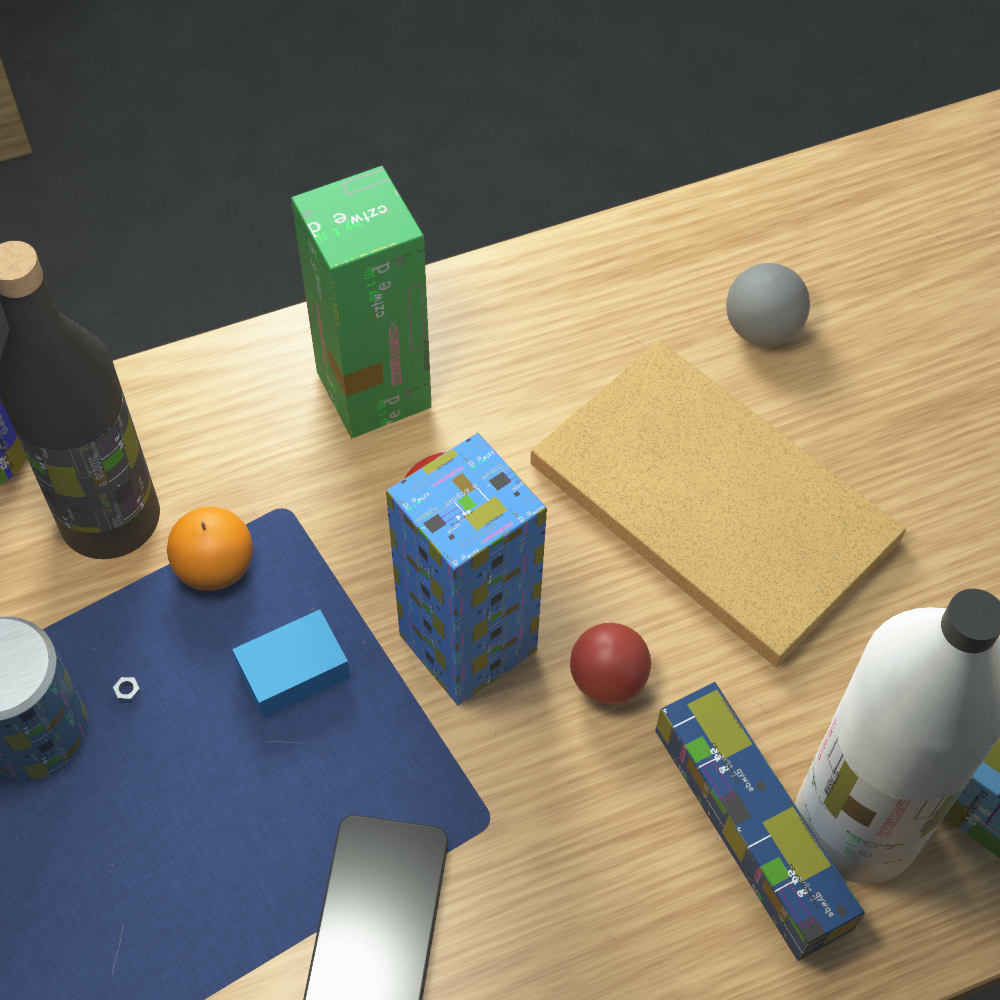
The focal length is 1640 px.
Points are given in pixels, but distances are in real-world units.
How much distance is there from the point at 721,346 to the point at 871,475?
16.2cm

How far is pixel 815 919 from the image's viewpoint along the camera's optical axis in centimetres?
104.2

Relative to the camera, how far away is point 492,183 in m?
2.58

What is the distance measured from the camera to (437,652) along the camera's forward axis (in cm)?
112.3

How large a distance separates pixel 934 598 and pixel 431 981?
0.46 meters

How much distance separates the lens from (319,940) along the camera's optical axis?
1.06 metres

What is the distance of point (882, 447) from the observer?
1274mm

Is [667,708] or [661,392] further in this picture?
[661,392]

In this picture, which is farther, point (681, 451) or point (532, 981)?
point (681, 451)

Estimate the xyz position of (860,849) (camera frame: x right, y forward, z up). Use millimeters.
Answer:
(230, 1045, -223)

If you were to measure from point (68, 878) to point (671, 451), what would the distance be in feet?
1.74

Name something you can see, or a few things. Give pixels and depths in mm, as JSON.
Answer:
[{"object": "block", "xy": [291, 663], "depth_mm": 1144}, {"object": "ball", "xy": [610, 663], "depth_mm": 1118}]

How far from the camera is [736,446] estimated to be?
124.9 centimetres

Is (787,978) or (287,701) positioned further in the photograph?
(287,701)

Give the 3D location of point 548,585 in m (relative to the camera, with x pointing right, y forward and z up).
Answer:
(0.036, 1.209, -0.063)

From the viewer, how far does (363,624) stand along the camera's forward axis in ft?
3.90

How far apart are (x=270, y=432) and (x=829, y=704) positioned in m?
0.47

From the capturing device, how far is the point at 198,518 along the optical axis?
1.17 meters
